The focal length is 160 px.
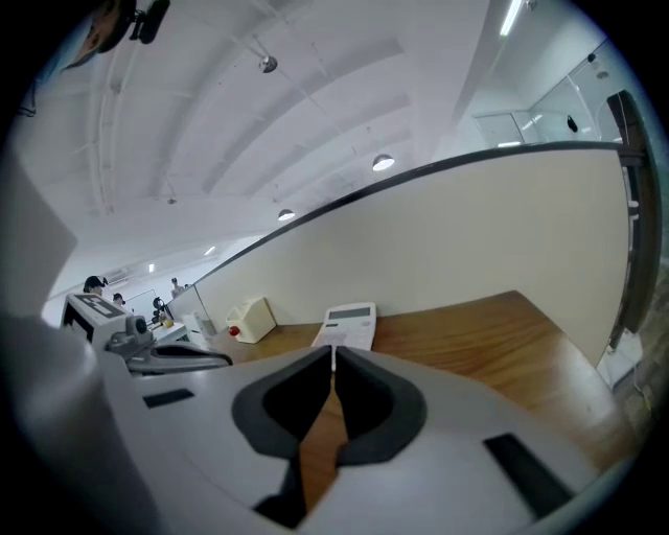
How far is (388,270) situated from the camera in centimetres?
30.2

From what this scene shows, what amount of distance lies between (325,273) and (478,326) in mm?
310

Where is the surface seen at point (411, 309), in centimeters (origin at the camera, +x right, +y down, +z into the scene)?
(15.6, 8.9, 30.3)

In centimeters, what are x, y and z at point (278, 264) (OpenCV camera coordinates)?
(-15.3, -0.5, 40.9)

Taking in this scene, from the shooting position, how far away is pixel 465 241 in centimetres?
23.2

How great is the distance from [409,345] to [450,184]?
0.915 ft

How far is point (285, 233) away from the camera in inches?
14.65

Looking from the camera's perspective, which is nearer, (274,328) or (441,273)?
(441,273)

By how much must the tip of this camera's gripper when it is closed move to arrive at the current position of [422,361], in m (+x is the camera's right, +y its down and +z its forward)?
(0.129, 0.079, 0.079)

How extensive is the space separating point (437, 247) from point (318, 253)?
243mm

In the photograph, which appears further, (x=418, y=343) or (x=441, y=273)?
(x=441, y=273)

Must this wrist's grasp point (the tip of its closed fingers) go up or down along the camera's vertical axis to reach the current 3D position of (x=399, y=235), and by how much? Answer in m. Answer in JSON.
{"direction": "up", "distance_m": 0.110}

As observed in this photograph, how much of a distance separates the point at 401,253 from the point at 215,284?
28.84 inches

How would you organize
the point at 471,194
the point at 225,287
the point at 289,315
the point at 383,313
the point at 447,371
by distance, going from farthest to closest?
1. the point at 225,287
2. the point at 289,315
3. the point at 383,313
4. the point at 471,194
5. the point at 447,371

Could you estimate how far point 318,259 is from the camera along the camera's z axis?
356 millimetres

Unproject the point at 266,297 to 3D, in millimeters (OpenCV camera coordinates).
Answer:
(-219, 96, 467)

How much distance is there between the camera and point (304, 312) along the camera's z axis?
1.369 feet

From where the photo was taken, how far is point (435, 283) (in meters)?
0.272

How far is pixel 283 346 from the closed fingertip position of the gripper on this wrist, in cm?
29.9

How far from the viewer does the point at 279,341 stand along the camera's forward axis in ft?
1.232

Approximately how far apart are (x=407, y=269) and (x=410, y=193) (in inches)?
5.45

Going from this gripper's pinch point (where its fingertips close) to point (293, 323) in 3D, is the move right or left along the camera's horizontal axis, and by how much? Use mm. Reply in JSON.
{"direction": "left", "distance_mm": 120}

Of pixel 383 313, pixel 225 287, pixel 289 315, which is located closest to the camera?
pixel 383 313

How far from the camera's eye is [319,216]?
1.072ft

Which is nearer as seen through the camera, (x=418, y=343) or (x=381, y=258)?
(x=418, y=343)

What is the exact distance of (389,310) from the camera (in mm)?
323

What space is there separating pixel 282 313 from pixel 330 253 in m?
0.257
